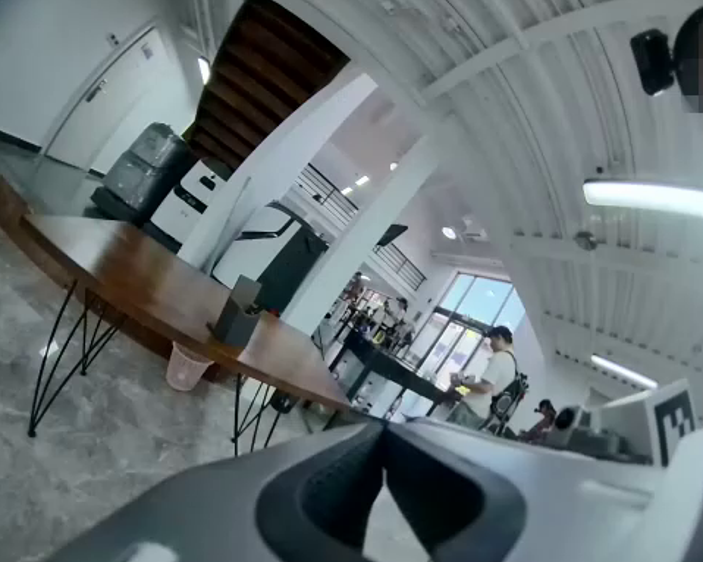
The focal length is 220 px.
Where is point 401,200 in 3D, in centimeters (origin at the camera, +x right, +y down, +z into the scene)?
(35.0, -59.0, 155.6)

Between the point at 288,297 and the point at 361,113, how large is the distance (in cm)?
423.0

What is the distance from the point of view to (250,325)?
0.55m

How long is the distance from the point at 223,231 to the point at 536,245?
2888 mm

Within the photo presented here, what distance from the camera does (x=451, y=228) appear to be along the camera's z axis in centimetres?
534.6

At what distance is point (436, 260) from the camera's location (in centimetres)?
562.7

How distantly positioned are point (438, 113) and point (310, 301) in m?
1.81

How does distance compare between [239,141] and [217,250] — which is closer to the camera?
[217,250]

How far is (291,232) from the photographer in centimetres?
172.9

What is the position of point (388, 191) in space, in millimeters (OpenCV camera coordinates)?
(247, -634, 1516)

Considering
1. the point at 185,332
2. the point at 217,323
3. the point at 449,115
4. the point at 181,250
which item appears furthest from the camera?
the point at 449,115

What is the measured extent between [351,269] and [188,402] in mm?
1312

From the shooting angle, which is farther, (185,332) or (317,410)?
(317,410)

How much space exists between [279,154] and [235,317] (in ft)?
4.94

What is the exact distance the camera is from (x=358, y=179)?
211.53 inches

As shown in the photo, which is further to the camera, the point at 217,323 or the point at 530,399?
the point at 530,399

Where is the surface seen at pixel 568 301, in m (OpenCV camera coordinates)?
(3.006, 0.180, 2.256)

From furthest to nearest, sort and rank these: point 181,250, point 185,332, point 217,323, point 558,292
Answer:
1. point 558,292
2. point 181,250
3. point 217,323
4. point 185,332

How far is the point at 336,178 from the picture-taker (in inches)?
207.02

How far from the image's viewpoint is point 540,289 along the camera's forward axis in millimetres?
2572

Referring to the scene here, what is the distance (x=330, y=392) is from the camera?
0.64 meters

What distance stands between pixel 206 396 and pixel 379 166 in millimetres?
5287

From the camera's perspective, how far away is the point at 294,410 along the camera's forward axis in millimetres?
1591
